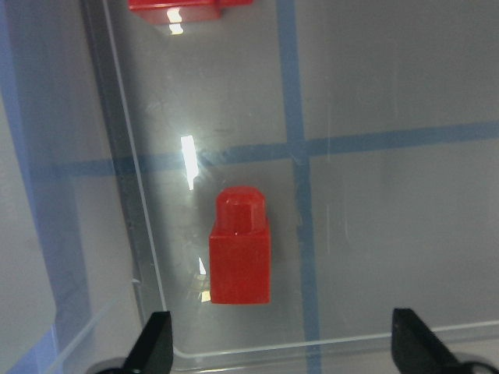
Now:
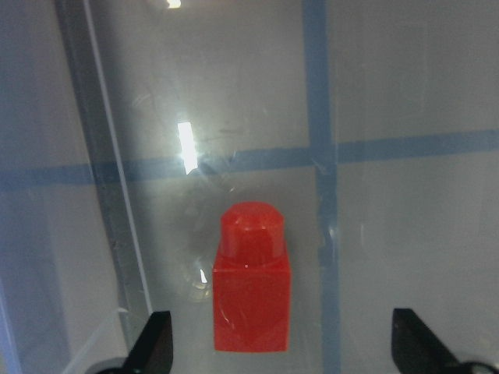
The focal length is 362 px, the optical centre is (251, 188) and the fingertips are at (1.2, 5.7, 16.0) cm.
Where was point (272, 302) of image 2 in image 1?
[256, 262]
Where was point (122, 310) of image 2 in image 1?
[135, 281]
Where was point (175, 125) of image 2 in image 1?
[179, 127]
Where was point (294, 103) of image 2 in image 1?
[273, 108]
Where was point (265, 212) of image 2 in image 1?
[250, 192]
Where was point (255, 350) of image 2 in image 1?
[243, 301]
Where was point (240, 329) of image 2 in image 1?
[231, 284]
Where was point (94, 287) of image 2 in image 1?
[114, 259]
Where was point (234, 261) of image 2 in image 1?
[226, 230]
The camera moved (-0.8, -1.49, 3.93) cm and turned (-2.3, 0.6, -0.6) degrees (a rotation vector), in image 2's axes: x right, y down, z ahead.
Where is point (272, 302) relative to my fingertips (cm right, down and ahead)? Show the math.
In image 1: (256, 262)
Lens distortion: small
Corrected for the turn = (256, 262) rotated by (2.3, -0.6, 0.6) degrees = (251, 247)
Parallax in y = 247 - 302 = -55 px
Pixels from centre = 247 - 188 = 59 px
Depth = (focal length * move down - pixels from centre * move ahead) / parallax = (362 * (-1.49) - 59 * 3.93) / (-55) = (-539.38 - 231.87) / (-55) = -771.25 / (-55) = 14.0 cm
Right of the camera = (x - centre x) * depth / focal length = (272 - 251) * 14.0 / 362 = 0.8 cm
Down from the camera = (y - centre y) * depth / focal length = (302 - 188) * 14.0 / 362 = 4.4 cm
Offset = (right, down, depth) - fingertips = (0.8, 4.4, 14.0) - (1.2, 5.7, 16.0) = (-0.4, -1.3, -2.0) cm
Would the fingertips close on that exact spot? maybe
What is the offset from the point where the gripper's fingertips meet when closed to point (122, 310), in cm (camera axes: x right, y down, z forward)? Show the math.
In image 1: (135, 281)
Lens distortion: small
Corrected for the turn = (135, 281) rotated by (2.3, -0.6, 0.6) degrees = (131, 265)
Parallax in y = 265 - 310 = -45 px
Pixels from centre = 265 - 188 = 77 px
Depth = (focal length * move down - pixels from centre * move ahead) / parallax = (362 * (-1.49) - 77 * 3.93) / (-45) = (-539.38 - 302.61) / (-45) = -841.99 / (-45) = 18.7 cm
Right of the camera = (x - centre x) * depth / focal length = (122 - 251) * 18.7 / 362 = -6.7 cm
Down from the camera = (y - centre y) * depth / focal length = (310 - 188) * 18.7 / 362 = 6.3 cm
Offset = (right, down, depth) - fingertips = (-6.7, 6.3, 18.7) - (1.2, 5.7, 16.0) = (-7.9, 0.6, 2.7) cm
Would the fingertips close on that exact spot? no
